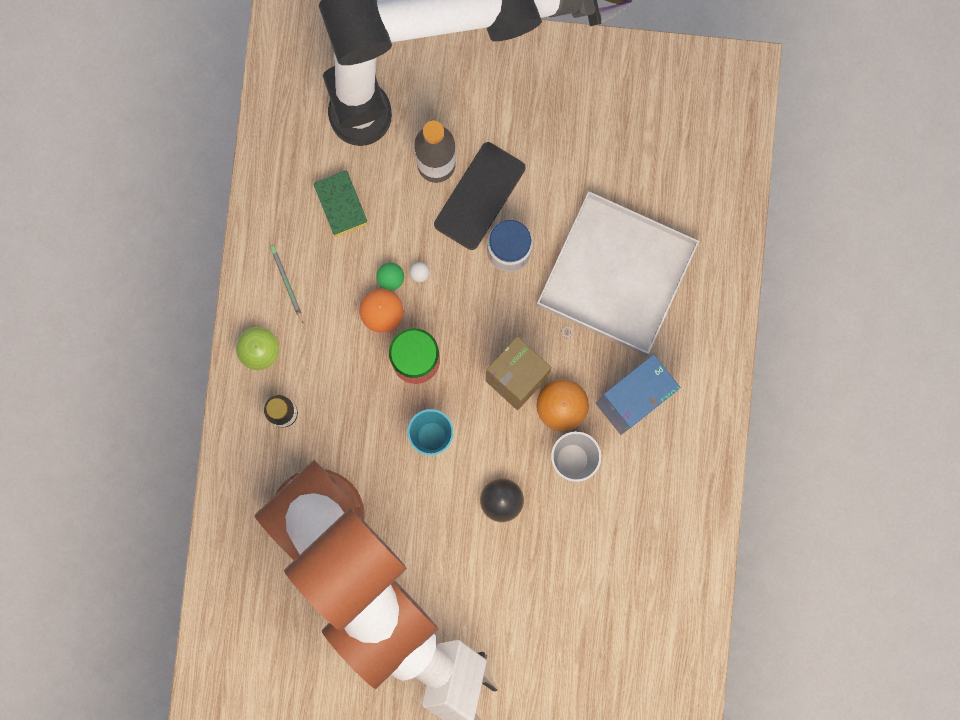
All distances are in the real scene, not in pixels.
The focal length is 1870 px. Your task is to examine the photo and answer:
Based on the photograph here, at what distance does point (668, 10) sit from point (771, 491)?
959 mm

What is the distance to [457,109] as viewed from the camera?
2904 millimetres

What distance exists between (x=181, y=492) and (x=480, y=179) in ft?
3.409

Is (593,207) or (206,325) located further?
(206,325)

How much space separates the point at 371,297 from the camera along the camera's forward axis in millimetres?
2819

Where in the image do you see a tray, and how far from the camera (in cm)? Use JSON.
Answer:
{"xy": [617, 273], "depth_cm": 287.7}

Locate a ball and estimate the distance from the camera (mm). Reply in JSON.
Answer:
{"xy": [501, 500], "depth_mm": 2779}

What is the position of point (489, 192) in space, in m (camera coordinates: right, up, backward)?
(0.015, 0.258, -2.883)

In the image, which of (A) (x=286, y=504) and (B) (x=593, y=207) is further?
(B) (x=593, y=207)

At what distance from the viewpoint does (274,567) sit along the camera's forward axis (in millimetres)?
2834

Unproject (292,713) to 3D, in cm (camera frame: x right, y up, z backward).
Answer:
(-28.2, -53.1, -281.3)

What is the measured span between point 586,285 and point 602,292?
2.7 cm

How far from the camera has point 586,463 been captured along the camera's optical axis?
112.10 inches

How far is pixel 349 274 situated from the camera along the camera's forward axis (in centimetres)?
287.8

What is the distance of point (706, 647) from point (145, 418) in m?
1.284

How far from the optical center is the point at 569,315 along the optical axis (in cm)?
287.0

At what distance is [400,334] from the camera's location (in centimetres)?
275.9

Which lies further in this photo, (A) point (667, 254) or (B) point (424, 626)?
(A) point (667, 254)

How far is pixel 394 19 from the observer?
242.0 cm
